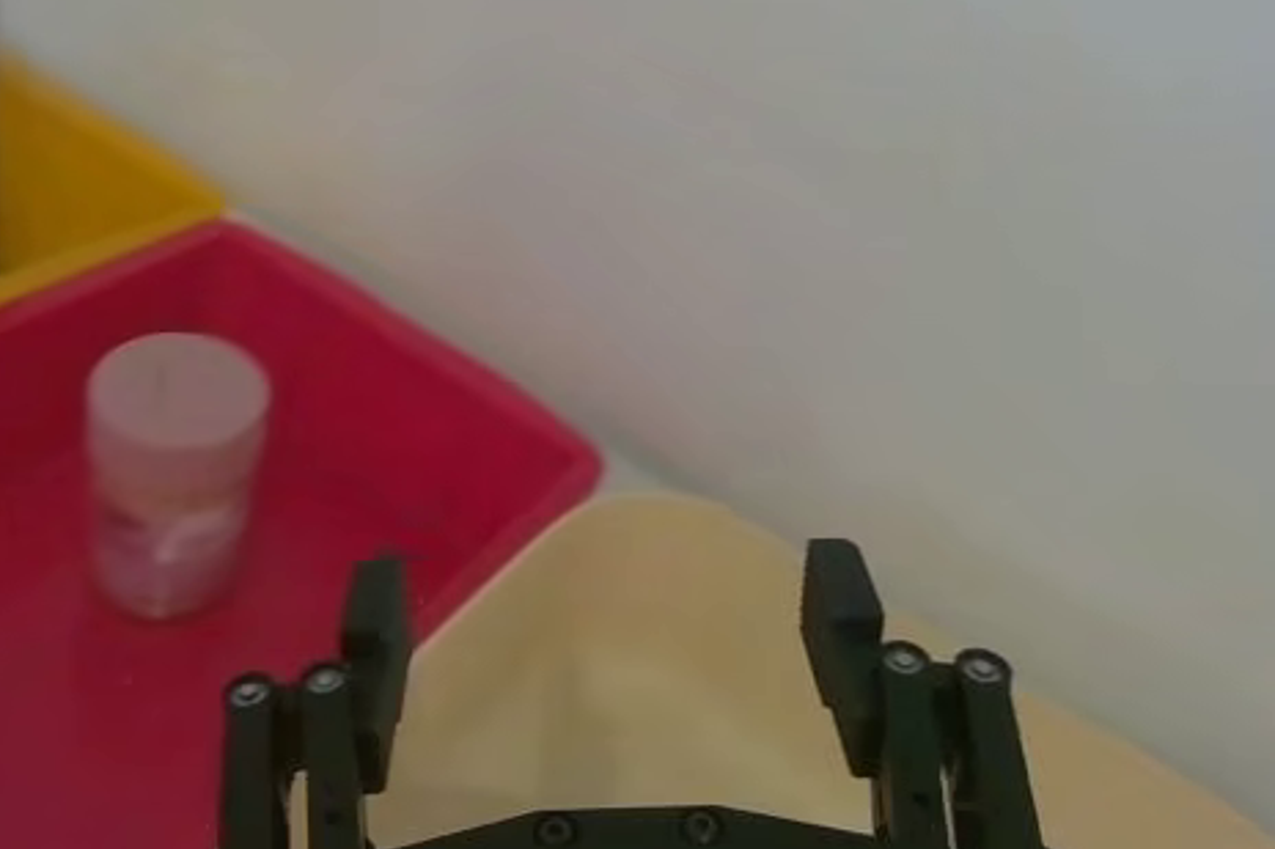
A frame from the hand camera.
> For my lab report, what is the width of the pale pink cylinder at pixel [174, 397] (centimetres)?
~4.4 cm
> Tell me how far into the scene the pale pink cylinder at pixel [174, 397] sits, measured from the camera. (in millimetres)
~310 mm
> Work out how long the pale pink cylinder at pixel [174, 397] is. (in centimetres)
~8.8 cm
